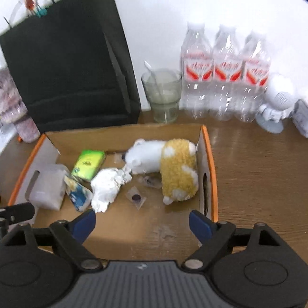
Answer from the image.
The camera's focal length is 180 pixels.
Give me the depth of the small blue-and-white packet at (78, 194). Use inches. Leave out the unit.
10.7
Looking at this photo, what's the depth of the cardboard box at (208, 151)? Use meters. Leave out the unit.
0.248
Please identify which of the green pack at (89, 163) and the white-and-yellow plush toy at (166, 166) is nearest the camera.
white-and-yellow plush toy
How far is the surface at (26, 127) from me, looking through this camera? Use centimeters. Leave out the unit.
40.4
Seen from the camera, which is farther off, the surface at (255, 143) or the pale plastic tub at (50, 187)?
surface at (255, 143)
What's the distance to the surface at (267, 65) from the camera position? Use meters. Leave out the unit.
0.276
